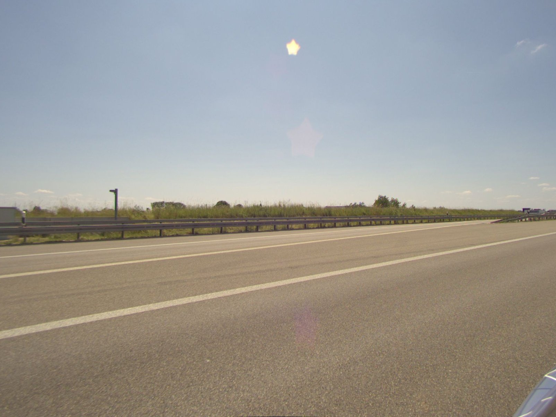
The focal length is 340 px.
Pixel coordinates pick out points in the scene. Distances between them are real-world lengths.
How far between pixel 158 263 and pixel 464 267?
7480mm

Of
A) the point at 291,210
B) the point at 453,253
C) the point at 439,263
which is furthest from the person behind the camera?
the point at 291,210

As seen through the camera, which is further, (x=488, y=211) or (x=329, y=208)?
(x=488, y=211)

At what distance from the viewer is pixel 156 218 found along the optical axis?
21.4 metres

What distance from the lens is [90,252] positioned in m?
11.0

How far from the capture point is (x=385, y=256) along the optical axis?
998 centimetres

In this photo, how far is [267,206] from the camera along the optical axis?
28.8 metres

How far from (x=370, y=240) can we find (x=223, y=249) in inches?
262

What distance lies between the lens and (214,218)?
21.1 meters

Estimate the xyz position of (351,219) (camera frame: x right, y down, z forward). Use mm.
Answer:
(6584, 968, 31011)

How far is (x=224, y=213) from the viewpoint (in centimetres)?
2498

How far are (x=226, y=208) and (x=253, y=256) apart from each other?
16.0 metres

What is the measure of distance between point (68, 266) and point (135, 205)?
45.3ft

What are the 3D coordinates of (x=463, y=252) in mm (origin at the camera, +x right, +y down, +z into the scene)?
(5953, 1355, 11056)

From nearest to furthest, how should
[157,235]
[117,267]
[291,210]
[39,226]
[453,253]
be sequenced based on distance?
[117,267]
[453,253]
[39,226]
[157,235]
[291,210]

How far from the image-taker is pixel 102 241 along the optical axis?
15.1m

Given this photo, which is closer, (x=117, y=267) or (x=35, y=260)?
(x=117, y=267)

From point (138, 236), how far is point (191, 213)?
234 inches

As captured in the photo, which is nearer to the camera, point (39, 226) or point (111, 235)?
point (39, 226)

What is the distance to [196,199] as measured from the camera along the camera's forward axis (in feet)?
81.6

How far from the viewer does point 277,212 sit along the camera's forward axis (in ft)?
94.3

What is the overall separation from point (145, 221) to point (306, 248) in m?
10.1

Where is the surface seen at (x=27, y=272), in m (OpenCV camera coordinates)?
(-5.31, 1.30, 7.34)
